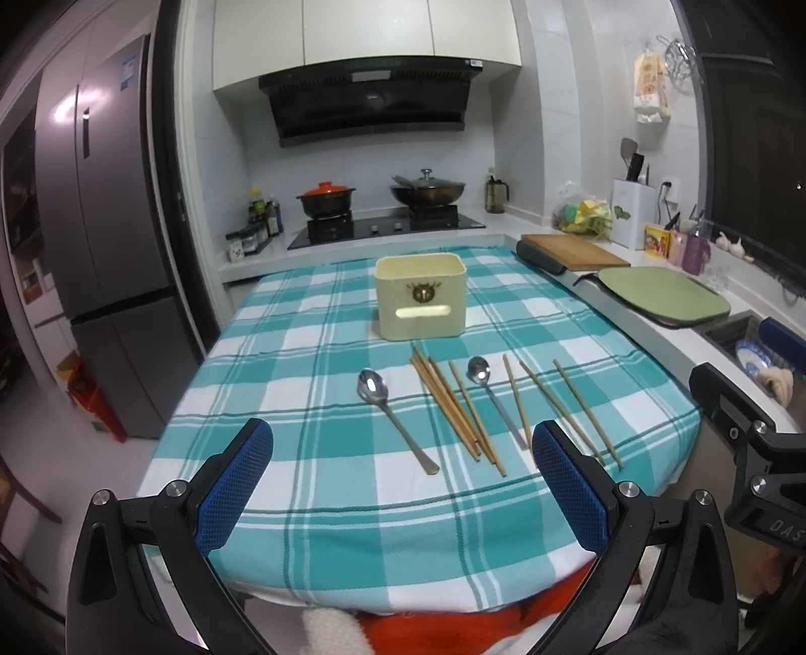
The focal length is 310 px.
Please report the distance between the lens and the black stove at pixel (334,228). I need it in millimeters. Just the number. 1192
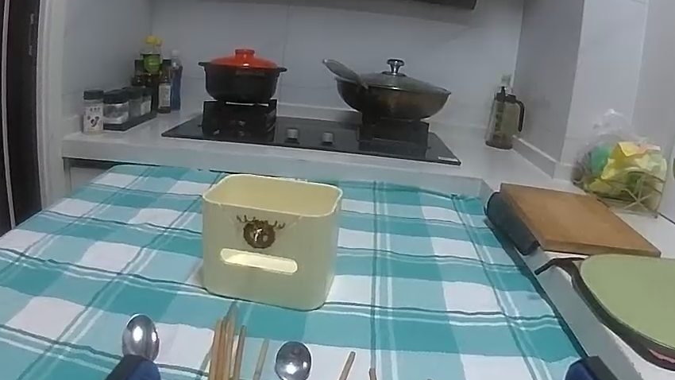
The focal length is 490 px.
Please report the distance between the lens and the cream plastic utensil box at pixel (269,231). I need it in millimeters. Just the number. 554
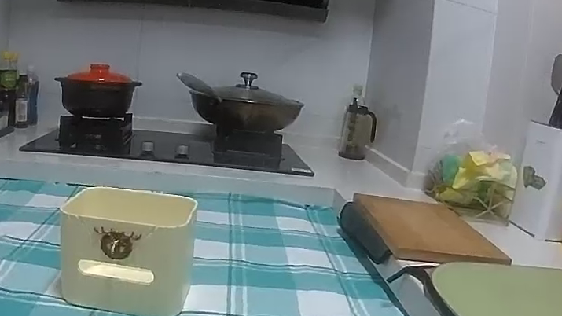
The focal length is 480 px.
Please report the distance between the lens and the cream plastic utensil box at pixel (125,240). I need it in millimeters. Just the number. 559
